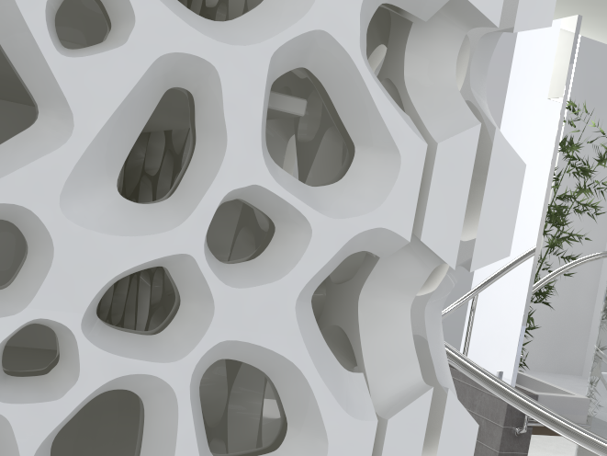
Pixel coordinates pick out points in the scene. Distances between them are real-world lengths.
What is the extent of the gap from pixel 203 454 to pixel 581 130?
12.3 metres

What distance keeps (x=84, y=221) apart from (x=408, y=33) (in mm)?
450

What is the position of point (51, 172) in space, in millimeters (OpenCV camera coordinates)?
(-216, -48, 711)

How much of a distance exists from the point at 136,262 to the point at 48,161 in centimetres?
12

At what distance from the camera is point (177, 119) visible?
129 cm

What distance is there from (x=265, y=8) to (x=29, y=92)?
0.79ft

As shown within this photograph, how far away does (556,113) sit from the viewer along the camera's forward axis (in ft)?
13.9

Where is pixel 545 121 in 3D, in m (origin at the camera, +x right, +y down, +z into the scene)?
(1.29, -0.57, 4.31)

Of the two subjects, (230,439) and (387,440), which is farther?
(230,439)

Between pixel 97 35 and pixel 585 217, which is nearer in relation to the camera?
pixel 97 35

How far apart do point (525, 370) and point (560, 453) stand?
4.97 meters

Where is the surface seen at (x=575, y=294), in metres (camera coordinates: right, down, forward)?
(4.21, 1.03, 12.42)

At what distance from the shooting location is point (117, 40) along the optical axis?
745 mm

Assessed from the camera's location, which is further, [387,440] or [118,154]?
[387,440]

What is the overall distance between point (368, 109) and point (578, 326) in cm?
1252

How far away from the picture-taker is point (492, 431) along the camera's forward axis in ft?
13.9

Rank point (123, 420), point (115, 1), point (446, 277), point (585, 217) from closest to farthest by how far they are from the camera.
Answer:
point (115, 1)
point (446, 277)
point (123, 420)
point (585, 217)

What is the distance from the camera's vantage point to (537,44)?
14.7ft

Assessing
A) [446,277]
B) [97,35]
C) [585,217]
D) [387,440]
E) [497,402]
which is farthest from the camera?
[585,217]

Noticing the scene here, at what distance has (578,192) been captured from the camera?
840 cm

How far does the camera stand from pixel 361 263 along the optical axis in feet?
3.50

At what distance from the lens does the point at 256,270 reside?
32.3 inches

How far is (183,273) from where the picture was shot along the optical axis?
0.79m
